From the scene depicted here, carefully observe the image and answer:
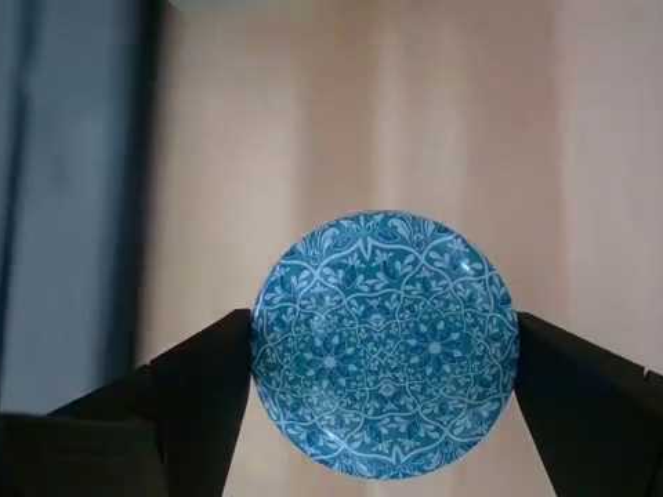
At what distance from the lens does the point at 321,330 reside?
97 millimetres

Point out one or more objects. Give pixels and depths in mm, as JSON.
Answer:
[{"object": "blue patterned ball", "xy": [384, 344], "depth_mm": 96}]

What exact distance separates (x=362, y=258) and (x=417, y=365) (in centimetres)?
2.6

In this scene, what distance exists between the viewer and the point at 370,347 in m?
0.096

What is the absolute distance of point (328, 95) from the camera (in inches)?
10.32

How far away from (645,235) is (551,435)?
164 millimetres

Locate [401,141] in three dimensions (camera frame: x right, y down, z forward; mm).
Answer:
(38, -59, 245)

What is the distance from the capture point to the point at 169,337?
0.274 meters

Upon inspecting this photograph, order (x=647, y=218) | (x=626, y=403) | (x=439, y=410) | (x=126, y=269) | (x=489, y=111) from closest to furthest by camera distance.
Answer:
(x=626, y=403) → (x=439, y=410) → (x=647, y=218) → (x=489, y=111) → (x=126, y=269)

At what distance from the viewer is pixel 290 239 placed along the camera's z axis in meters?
0.258

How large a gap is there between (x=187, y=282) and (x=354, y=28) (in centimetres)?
18.2

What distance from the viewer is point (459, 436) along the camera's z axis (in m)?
0.097

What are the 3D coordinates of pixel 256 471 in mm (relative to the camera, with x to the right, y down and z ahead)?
(-42, 124, 247)

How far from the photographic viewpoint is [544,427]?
0.282 ft

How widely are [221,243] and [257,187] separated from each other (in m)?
0.040

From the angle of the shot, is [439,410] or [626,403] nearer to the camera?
[626,403]

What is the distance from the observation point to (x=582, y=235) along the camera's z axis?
0.694 ft

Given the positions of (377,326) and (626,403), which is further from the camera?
(377,326)
